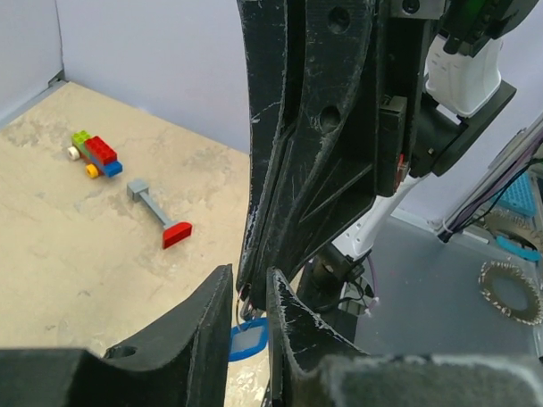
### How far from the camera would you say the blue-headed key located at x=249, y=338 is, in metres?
0.163 metres or so.

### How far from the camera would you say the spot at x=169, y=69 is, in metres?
0.885 metres or so.

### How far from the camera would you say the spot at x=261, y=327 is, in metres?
0.159 metres or so.

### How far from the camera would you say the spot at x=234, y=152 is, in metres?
0.942 metres or so.

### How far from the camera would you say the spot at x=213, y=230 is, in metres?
0.776 metres or so.

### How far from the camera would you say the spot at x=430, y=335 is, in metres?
0.738 metres or so.

